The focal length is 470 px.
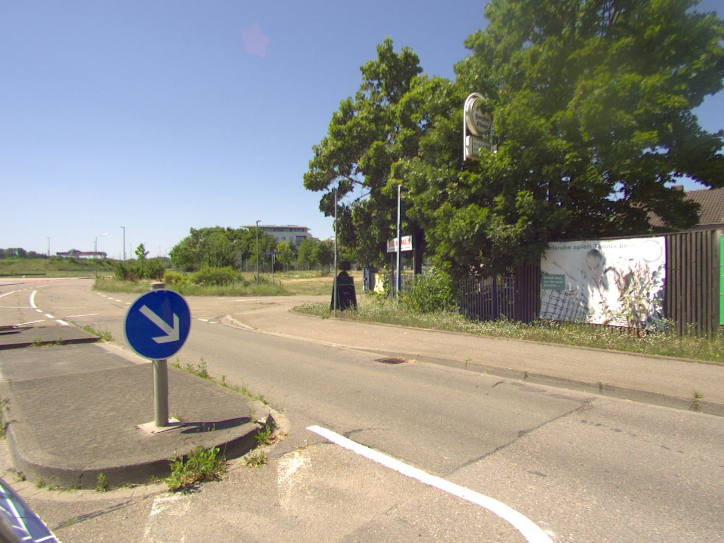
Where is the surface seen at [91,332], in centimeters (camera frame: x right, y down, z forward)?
(-715, 157, 1260)

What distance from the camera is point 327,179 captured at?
21.5 metres

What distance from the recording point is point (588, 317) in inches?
371

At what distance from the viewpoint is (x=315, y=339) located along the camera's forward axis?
36.7ft

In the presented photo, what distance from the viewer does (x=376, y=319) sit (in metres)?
12.7

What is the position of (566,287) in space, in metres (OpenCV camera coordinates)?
(4.38, 0.34, 9.84)

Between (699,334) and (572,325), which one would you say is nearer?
(699,334)

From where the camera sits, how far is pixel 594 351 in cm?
783

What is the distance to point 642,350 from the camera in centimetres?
775

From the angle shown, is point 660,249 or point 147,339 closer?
point 660,249

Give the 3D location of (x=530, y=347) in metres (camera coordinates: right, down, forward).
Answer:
(3.11, 1.36, 8.53)

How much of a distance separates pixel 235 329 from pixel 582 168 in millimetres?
9718

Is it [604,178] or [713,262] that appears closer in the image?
[713,262]

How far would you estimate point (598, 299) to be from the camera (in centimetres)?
931

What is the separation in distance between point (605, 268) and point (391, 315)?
634cm

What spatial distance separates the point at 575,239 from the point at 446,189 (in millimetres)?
3264

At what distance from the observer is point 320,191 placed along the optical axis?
20468 millimetres

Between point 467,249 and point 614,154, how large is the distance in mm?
3459

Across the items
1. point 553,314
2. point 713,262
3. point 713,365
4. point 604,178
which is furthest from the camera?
point 553,314

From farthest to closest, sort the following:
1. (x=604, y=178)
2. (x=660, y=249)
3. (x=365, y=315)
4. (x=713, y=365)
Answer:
1. (x=365, y=315)
2. (x=604, y=178)
3. (x=660, y=249)
4. (x=713, y=365)

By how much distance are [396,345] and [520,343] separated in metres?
2.47

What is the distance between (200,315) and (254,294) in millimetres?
14387

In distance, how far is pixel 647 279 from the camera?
8566mm
